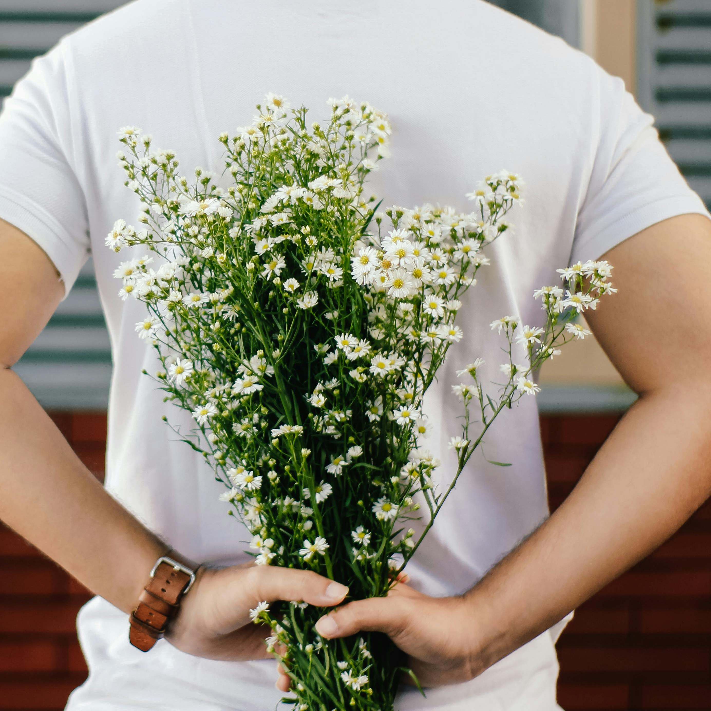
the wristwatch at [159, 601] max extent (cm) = 7
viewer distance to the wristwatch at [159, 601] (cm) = 75
